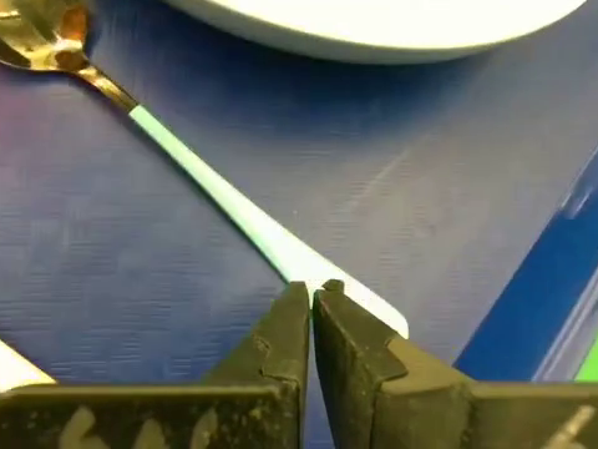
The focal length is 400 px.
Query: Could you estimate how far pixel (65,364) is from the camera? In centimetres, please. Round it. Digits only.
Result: 10
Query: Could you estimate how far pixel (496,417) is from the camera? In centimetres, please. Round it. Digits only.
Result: 4
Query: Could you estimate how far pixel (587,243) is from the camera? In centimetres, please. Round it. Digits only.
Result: 15
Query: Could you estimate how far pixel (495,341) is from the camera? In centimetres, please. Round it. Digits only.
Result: 13
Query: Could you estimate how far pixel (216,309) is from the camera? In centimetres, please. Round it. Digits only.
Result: 11
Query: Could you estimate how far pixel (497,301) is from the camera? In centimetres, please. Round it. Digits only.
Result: 14
